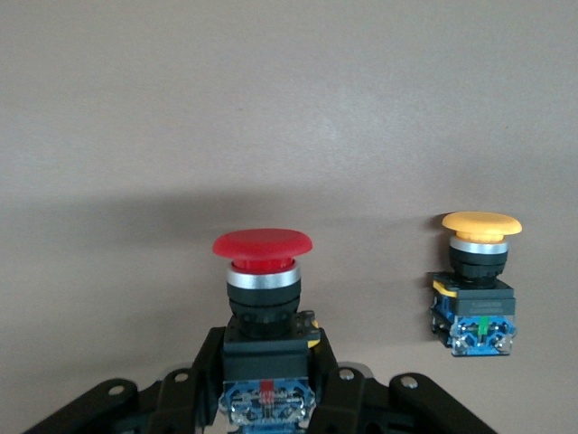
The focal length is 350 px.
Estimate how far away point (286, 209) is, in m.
0.201
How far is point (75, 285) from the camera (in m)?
0.202
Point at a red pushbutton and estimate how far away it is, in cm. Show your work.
Location: (257, 250)
Endpoints: (213, 251), (307, 251)
Apparent span = 307 − 213 = 94 px
Actual span ≈ 3.5 cm
Distance from the camera = focal length × actual span ÷ apparent span = 350 × 3.5 ÷ 94 = 13.0 cm
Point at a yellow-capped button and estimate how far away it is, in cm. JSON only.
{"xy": [474, 226], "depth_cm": 18.0}
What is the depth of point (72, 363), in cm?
20.9
